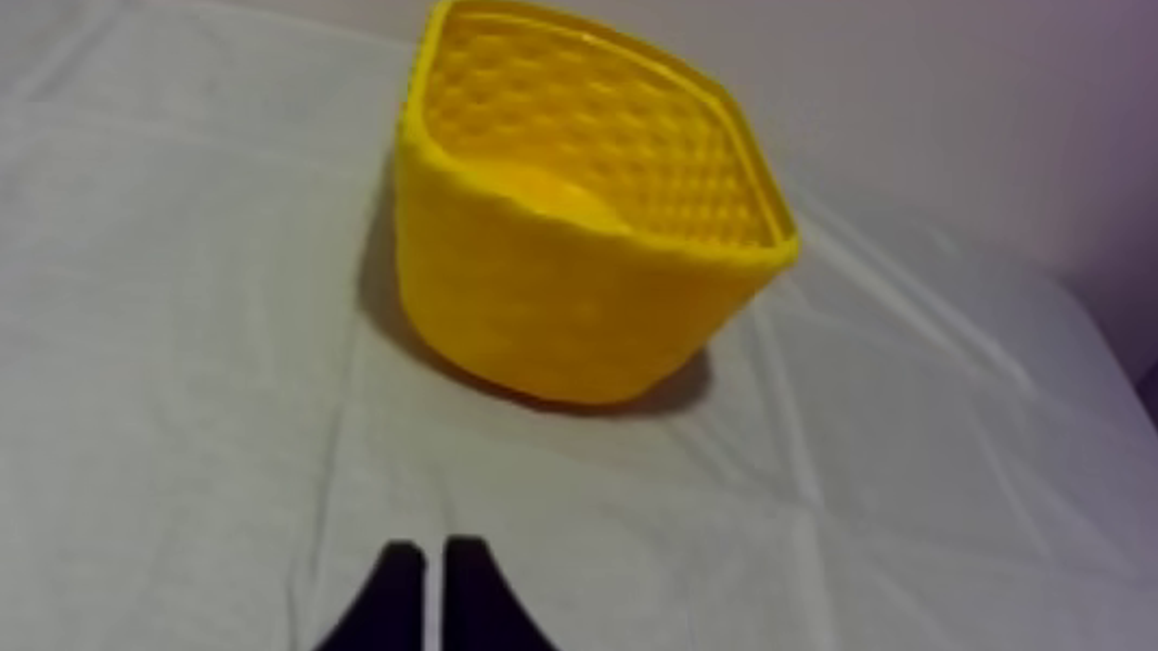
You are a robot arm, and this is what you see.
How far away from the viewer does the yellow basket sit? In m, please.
0.297 m
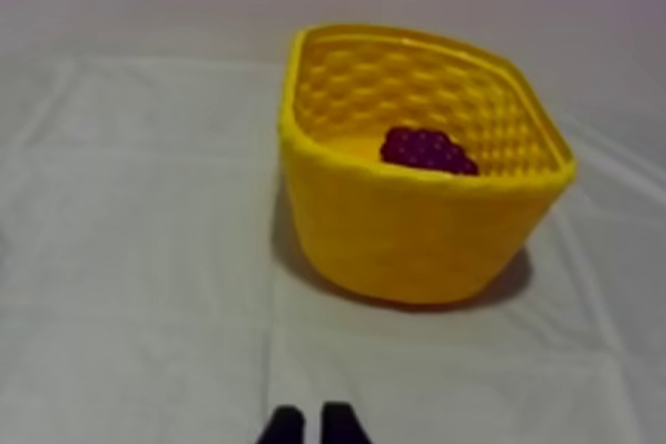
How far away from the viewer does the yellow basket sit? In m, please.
0.324 m
